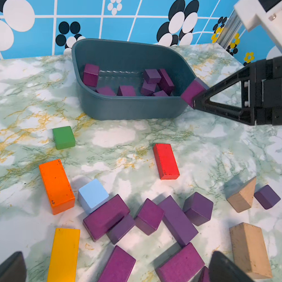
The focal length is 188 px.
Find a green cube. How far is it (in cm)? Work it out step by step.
Position in the image: (63, 137)
Edge pixels: (61, 127), (66, 148)
Span in the image = √((66 - 61)² + (148 - 127)²) = 22 px
Actual span ≈ 3.5 cm
Distance = focal length × actual span / span in the image = 188 × 3.5 / 22 = 29.9 cm
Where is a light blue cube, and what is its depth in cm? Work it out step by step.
Position in the image: (92, 195)
Edge pixels: (84, 185), (99, 206)
Span in the image = √((99 - 84)² + (206 - 185)²) = 26 px
Actual span ≈ 3.2 cm
Distance = focal length × actual span / span in the image = 188 × 3.2 / 26 = 23.1 cm
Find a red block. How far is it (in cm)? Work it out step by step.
Position in the image: (165, 160)
Edge pixels: (161, 143), (171, 179)
Span in the image = √((171 - 161)² + (179 - 143)²) = 37 px
Actual span ≈ 6.2 cm
Distance = focal length × actual span / span in the image = 188 × 6.2 / 37 = 31.5 cm
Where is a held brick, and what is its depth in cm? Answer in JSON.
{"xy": [193, 90], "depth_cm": 26.3}
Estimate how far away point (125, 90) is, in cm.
37.0
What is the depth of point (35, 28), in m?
0.388
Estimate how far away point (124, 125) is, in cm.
36.5
